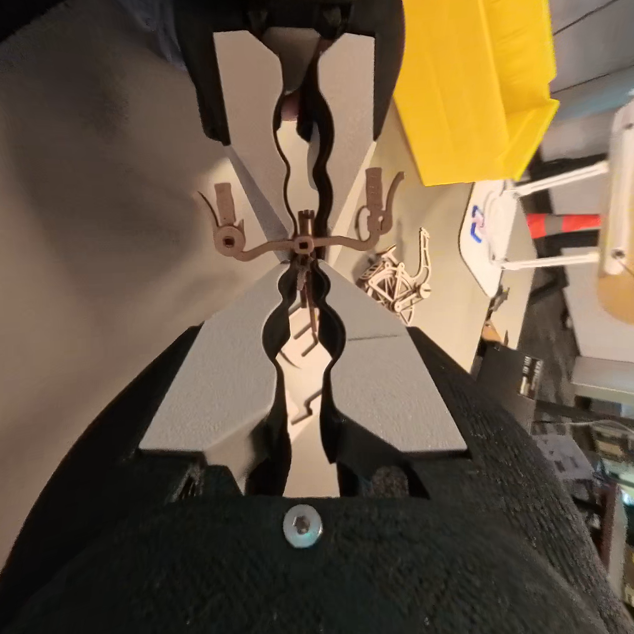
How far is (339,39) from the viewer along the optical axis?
0.128 m

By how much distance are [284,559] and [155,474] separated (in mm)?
29

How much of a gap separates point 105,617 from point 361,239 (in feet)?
1.038

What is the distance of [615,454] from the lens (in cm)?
530.0

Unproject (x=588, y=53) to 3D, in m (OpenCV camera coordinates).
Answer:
(1.676, -1.645, 2.021)

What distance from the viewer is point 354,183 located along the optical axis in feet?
0.470

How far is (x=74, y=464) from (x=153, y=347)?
5.83 inches

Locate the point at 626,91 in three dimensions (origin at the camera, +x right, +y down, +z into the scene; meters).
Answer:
(1.788, -1.321, 1.916)

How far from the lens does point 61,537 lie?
0.176 ft

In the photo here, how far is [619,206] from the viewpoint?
41.3 centimetres

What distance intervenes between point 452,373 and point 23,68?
22.6cm

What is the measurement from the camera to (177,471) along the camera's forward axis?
0.206ft

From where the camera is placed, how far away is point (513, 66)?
0.419 meters

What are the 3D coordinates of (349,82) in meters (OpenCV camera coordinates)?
(0.013, -0.098, 0.133)

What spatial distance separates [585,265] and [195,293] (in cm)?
427.8

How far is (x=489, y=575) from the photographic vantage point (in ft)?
0.160

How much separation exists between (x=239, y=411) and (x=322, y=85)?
13.0cm

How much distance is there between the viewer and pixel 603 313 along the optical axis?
3.869 metres
